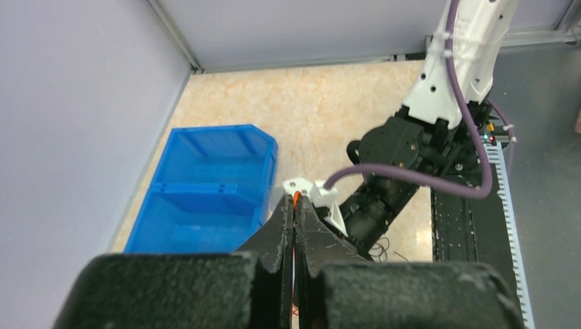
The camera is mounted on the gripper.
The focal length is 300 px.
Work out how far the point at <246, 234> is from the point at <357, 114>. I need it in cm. Around 38 centimeters, point to point.
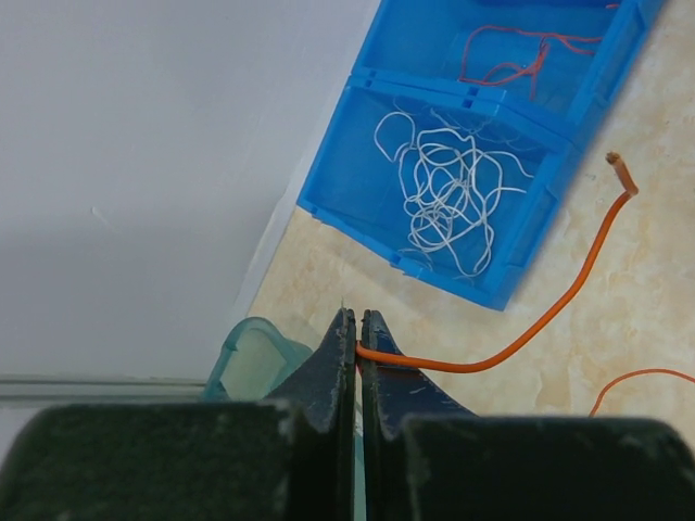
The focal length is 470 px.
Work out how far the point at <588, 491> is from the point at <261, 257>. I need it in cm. Around 75 centimeters, point to point.
